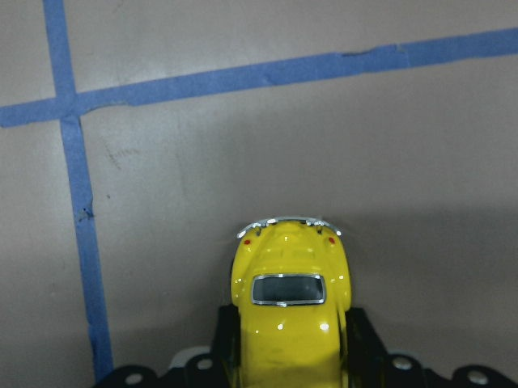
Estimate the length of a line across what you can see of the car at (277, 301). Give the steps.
Physical span ≈ 4.6 cm
Opposite edges: (231, 301), (350, 302)
Apparent span = sqrt((350 - 231)^2 + (302 - 301)^2) = 119 px
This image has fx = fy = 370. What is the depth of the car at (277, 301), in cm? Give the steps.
Distance = focal length * physical span / apparent span = 370 * 4.6 / 119 = 14.3 cm
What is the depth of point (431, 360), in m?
0.154
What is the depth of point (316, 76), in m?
0.154
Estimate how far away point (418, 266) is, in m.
0.153
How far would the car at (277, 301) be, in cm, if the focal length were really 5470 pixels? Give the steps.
Distance = focal length * physical span / apparent span = 5470 * 4.6 / 119 = 211.4 cm
